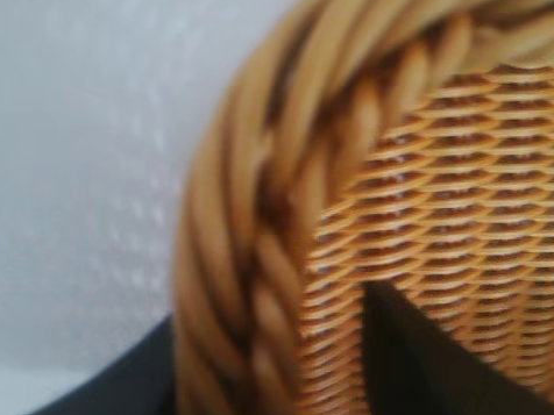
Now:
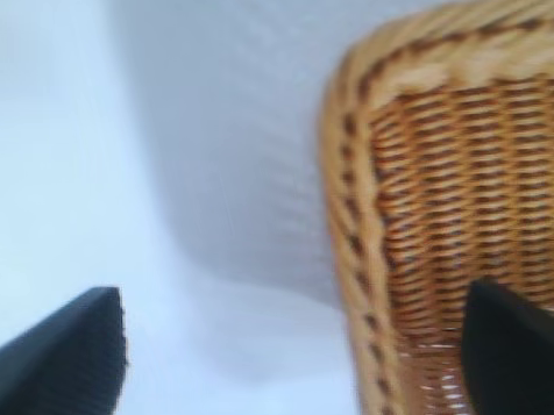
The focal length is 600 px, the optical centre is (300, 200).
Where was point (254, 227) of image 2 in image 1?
[68, 274]
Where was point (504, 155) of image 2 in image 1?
[482, 181]
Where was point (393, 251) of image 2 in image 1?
[305, 323]
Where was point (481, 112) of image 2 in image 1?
[462, 115]
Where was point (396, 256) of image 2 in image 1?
[307, 329]
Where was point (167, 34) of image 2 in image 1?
out of view
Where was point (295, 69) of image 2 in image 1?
[155, 2]
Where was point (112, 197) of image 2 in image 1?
out of view
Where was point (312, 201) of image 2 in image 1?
[175, 233]
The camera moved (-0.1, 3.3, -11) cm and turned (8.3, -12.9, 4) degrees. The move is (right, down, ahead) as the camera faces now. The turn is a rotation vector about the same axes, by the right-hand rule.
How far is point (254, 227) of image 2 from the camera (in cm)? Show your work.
Match in image 1: (68, 274)
Lens distortion: small
Without the rotation = (68, 274) rotated by (-8.3, 12.9, -4) degrees = (217, 369)
Parallax in y = 369 - 227 = 142 px
Pixels from centre = 369 - 200 = 169 px
Depth = (focal length * move down - pixels from centre * move ahead) / parallax = (600 * 3.3 - 169 * (-11)) / 142 = (1980 - (-1859)) / 142 = 3839 / 142 = 27.0 cm
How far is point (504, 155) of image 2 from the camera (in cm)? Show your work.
Match in image 1: (482, 181)
Lens distortion: small
Without the rotation = (482, 181) rotated by (-8.3, 12.9, -4) degrees = (646, 252)
Parallax in x = 646 - 504 = 142 px
Pixels from centre = 646 - 300 = 346 px
Depth = (focal length * move right - pixels from centre * move ahead) / parallax = (600 * (-0.1) - 346 * (-11)) / 142 = (-60 - (-3806)) / 142 = 3746 / 142 = 26.4 cm
